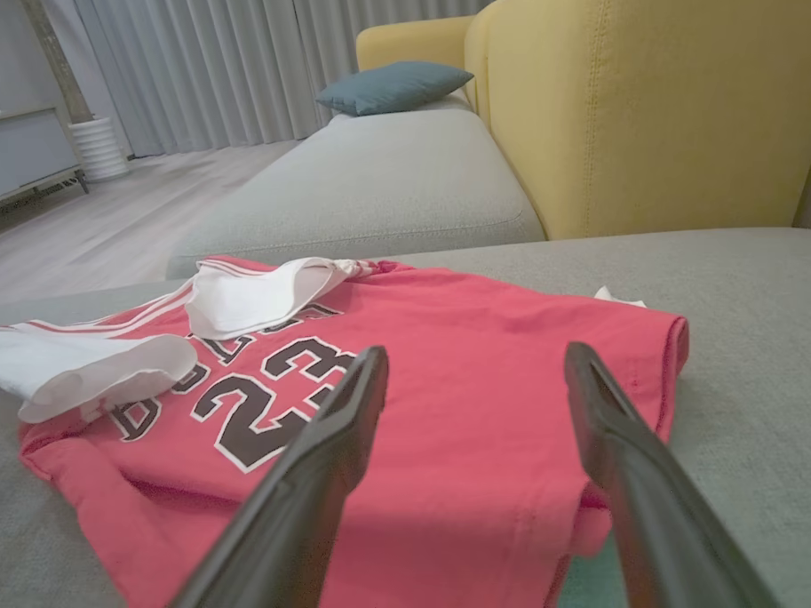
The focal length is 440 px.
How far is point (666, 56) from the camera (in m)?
0.446
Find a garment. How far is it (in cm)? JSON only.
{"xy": [472, 511], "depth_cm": 15.1}
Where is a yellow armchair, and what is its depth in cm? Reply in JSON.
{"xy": [649, 89], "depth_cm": 46.2}
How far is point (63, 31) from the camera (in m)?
2.786
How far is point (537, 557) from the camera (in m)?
0.150
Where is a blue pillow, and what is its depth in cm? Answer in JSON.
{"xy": [393, 89], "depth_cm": 152.3}
